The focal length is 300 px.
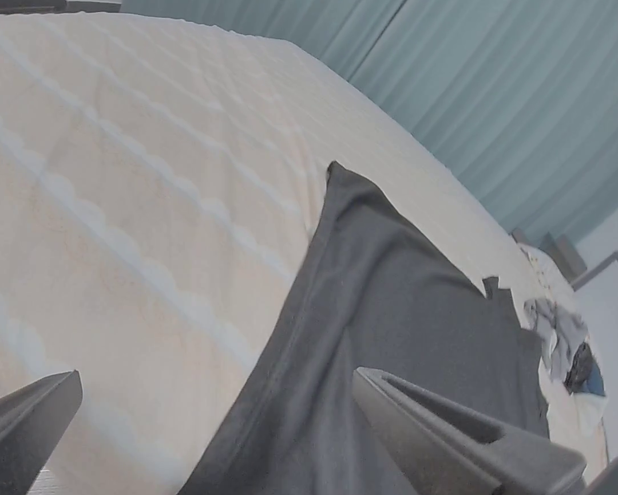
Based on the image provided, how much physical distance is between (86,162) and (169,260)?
0.094 metres

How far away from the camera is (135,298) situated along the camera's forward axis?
0.451 feet

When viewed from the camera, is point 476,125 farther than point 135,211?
Yes

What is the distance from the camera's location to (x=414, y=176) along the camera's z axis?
725 millimetres

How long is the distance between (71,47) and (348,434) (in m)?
0.445

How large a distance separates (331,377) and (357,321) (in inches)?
2.37

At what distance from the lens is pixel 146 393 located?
118 millimetres

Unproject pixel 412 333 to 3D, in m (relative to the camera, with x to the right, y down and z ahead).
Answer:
(0.103, 0.082, 0.290)

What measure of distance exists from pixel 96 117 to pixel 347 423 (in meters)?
0.296

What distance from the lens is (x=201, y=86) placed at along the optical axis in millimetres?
334

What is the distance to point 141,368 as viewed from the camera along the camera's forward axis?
12.3cm

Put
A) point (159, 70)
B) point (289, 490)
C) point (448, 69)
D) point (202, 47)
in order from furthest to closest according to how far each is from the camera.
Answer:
1. point (448, 69)
2. point (202, 47)
3. point (159, 70)
4. point (289, 490)

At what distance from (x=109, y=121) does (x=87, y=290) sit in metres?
0.157

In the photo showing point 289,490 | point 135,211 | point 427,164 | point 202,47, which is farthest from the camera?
point 427,164

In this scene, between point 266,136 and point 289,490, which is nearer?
point 289,490

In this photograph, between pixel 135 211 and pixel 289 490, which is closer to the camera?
pixel 289 490

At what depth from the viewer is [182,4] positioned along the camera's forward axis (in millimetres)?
1420

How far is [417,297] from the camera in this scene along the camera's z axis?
1.093 feet

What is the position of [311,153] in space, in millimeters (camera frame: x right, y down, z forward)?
(6, -123, 390)

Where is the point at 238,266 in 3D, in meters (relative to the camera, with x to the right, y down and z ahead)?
(-0.047, 0.013, 0.199)

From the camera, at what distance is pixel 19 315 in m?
0.093

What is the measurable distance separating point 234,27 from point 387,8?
0.863 meters

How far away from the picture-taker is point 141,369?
0.122m
